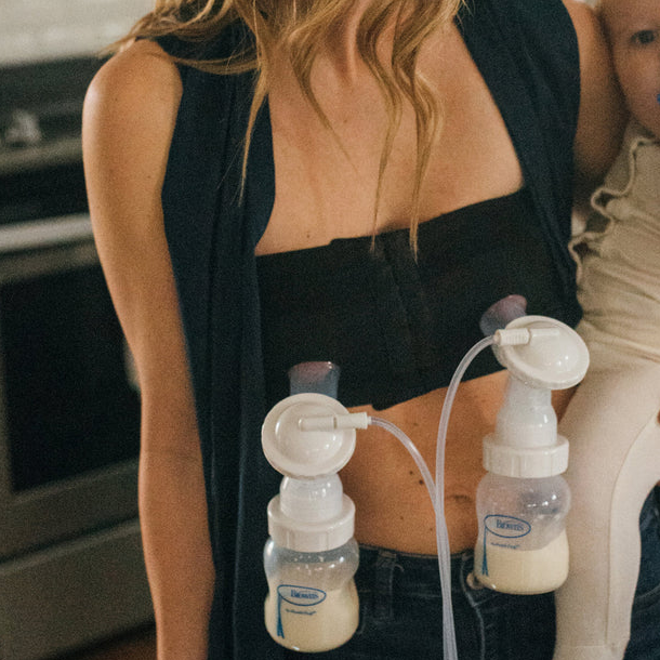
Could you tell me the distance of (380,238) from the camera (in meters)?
1.07

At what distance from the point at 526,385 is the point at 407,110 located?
12.1 inches

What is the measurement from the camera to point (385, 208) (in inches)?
43.0

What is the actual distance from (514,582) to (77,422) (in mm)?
1847

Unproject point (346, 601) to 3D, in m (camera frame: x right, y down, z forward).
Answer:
(0.01, 0.19, 0.94)

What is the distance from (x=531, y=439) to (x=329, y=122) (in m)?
0.32

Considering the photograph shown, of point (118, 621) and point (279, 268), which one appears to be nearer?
point (279, 268)

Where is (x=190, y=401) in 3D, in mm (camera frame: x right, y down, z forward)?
(-106, 55, 1064)

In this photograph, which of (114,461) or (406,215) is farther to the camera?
(114,461)

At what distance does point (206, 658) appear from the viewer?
1090mm

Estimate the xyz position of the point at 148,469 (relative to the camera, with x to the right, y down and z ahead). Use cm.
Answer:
(-14, 11, 108)

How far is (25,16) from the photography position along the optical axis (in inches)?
131

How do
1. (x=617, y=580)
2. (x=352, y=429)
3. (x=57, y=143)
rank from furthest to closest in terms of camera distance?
(x=57, y=143), (x=617, y=580), (x=352, y=429)

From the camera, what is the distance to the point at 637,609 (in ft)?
3.64

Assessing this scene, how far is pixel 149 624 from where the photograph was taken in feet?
9.48

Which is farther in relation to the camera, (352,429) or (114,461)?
(114,461)

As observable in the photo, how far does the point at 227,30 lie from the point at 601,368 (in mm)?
430

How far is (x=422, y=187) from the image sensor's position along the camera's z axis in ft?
3.61

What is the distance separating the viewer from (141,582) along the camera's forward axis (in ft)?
9.32

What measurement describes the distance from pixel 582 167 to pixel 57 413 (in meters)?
1.58

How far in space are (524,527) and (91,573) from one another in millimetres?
1960

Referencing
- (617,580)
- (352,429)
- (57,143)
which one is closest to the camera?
(352,429)

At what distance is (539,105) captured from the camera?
1148 millimetres
